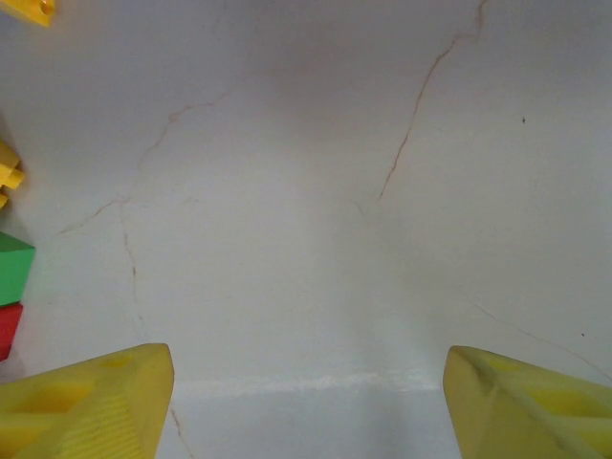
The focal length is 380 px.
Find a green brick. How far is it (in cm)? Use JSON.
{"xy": [15, 252], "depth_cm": 18.1}
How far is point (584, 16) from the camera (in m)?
0.145
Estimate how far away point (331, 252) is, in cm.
16.6
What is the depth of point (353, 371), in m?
0.167
